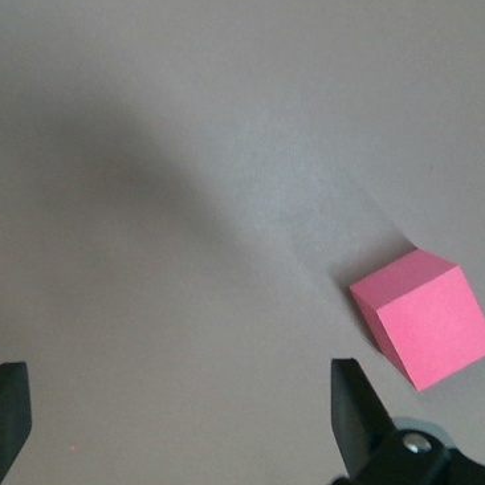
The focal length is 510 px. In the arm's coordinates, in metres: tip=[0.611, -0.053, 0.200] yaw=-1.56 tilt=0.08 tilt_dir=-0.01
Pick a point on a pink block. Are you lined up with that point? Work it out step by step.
Pink block: pixel (419, 306)
Going straight down, the gripper lands at: (196, 251)
Offset right in the picture: about 0.137 m
Offset up in the picture: about -0.025 m
Picture right, in the arm's axes = (cos(yaw), sin(yaw)) = (cos(-1.56), sin(-1.56)) = (0.011, -1.000)
Picture up, in the arm's axes = (-sin(yaw), cos(yaw)) = (1.000, 0.011)
Move = offset right * picture right + offset up * picture up = 0.137 * (0.011, -1.000) + (-0.025) * (1.000, 0.011) = (-0.023, -0.137) m
New position = tip + move = (0.611, -0.053) + (-0.023, -0.137) = (0.588, -0.190) m
Distance to move = sqrt((-0.023)^2 + (-0.137)^2) = 0.139 m
Lined up (within 0.02 m)? 0.139 >= 0.02, so no
